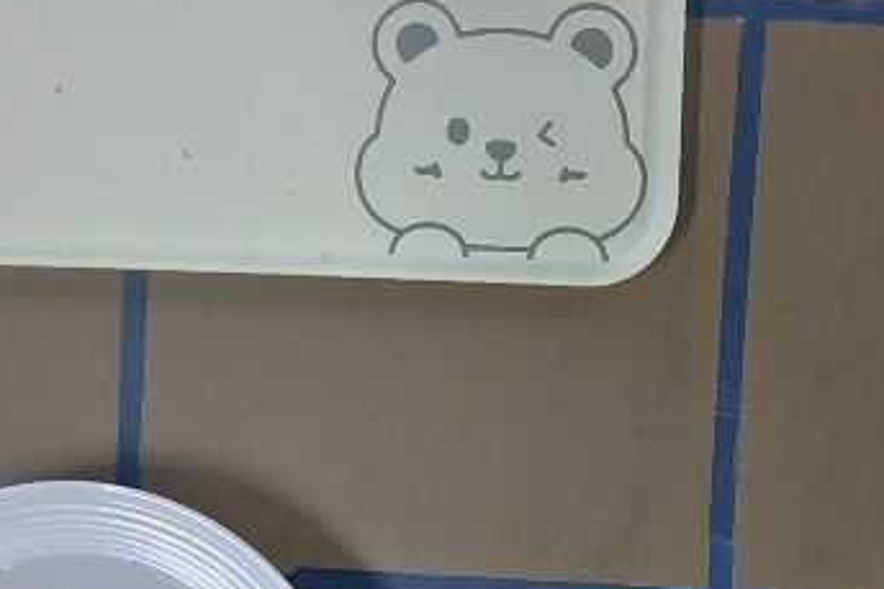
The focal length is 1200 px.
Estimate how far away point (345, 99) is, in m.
0.478
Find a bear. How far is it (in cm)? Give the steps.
Location: (497, 153)
Edges: (373, 129), (628, 129)
Size in pixels = 628 − 373 = 255 px
True size ≈ 10.2 cm
Distance = focal length × true size ÷ size in pixels = 1200 × 10.2 ÷ 255 = 48.0 cm
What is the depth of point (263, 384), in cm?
49.0
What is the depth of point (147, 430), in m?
0.492
